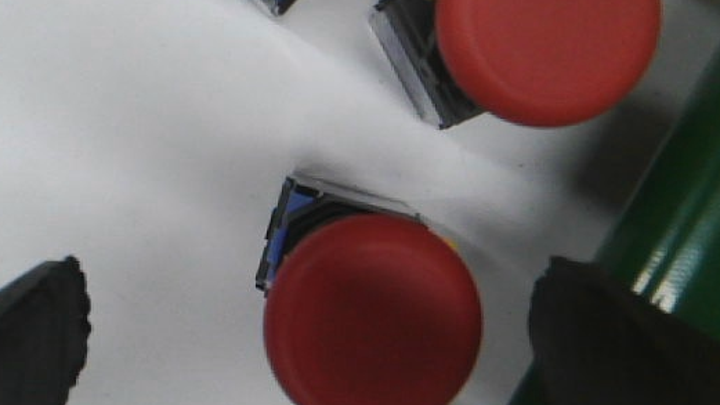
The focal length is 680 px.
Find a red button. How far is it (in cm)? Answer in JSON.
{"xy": [547, 7], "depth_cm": 11.4}
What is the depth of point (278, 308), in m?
0.117
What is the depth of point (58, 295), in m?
0.102
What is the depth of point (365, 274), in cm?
11.5
